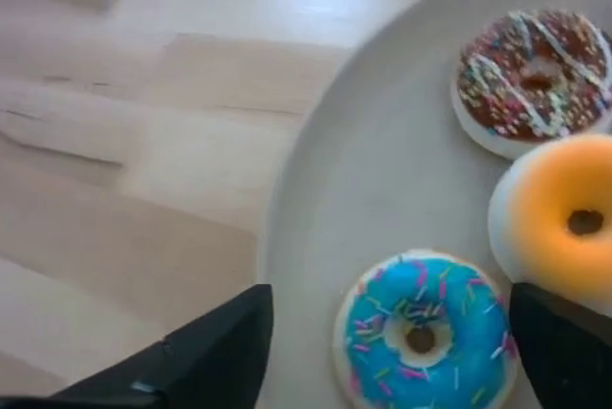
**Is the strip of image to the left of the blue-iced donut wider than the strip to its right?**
yes

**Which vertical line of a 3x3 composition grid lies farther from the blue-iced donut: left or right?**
left

